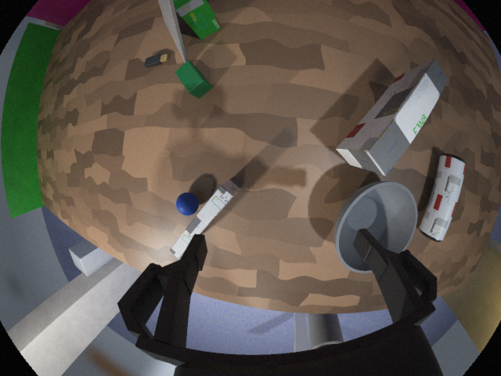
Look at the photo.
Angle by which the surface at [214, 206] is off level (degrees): 0°
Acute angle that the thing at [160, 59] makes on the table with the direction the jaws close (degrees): 5°
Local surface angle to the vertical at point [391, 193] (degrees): 27°
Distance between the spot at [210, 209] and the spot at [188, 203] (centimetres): 5 cm
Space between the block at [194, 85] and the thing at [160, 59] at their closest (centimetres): 6 cm
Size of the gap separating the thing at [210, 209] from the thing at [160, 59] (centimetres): 22 cm
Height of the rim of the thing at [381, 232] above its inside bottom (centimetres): 6 cm
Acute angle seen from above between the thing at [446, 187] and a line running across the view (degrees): 79°
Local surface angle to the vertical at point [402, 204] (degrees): 22°
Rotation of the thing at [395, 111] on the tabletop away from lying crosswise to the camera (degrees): 48°
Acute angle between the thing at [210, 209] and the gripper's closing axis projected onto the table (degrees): 48°
